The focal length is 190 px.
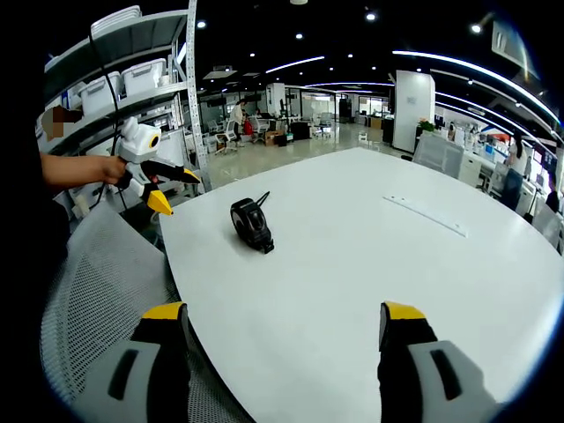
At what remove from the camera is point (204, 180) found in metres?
1.03

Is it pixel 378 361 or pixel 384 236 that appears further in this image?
pixel 384 236

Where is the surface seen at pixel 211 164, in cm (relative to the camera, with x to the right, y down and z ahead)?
(-166.6, -120.3, 382.8)

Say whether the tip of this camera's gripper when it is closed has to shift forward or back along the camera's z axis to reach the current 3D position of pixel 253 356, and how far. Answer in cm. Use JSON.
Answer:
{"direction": "forward", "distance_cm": 6.5}

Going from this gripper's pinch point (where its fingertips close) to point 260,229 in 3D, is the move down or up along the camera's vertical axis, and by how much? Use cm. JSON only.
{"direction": "up", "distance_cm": 4.0}

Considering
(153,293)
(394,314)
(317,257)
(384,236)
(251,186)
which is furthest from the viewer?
(251,186)

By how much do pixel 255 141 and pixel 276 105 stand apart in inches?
61.72

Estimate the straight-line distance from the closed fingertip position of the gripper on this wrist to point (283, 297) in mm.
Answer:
159

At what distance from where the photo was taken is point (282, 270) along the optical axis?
319 mm

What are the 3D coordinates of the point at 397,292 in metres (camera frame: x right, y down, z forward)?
(0.188, 0.124, 0.253)

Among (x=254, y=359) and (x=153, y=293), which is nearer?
(x=254, y=359)

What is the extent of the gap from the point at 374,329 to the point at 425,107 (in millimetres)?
6106

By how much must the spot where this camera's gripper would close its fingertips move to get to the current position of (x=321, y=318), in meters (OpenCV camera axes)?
(0.047, 0.082, 0.110)

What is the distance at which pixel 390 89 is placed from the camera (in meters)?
4.30

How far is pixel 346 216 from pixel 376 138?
6.05 meters

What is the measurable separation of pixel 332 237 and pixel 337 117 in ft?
21.06

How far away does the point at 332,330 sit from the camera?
0.22m

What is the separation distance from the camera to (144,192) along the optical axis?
0.760 ft

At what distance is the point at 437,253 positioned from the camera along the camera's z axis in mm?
308

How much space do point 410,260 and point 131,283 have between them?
49.8cm

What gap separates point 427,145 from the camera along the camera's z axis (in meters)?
1.36

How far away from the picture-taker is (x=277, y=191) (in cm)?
59.0

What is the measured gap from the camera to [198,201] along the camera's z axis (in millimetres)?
571

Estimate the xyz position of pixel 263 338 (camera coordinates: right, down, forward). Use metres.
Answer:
(-0.029, 0.164, 0.213)

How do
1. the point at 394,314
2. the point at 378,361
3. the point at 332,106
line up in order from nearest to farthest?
1. the point at 394,314
2. the point at 378,361
3. the point at 332,106

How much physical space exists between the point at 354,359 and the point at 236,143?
5700mm

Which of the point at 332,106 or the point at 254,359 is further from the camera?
the point at 332,106
